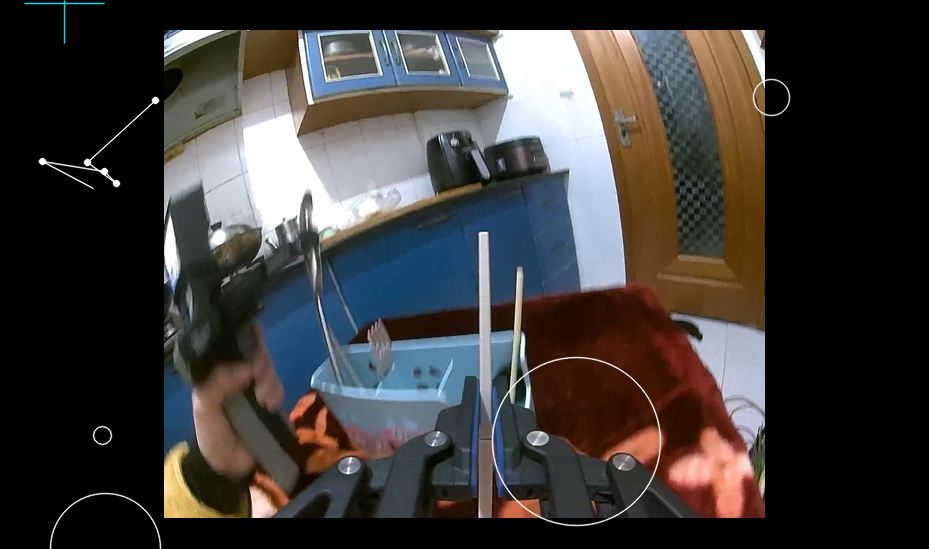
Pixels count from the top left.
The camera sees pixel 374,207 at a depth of 97 cm.
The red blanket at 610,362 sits 28 cm from the camera.
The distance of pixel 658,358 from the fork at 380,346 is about 28 cm.
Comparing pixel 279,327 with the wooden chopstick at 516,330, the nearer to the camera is the wooden chopstick at 516,330.
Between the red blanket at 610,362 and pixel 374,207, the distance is 92 cm.
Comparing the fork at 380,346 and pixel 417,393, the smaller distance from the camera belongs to pixel 417,393.
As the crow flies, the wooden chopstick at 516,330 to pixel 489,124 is 170 cm.
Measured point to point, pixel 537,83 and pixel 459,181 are 75 cm apart.
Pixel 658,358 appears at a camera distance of 24 cm.
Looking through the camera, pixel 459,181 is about 119 cm away.
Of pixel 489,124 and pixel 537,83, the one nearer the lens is pixel 537,83.
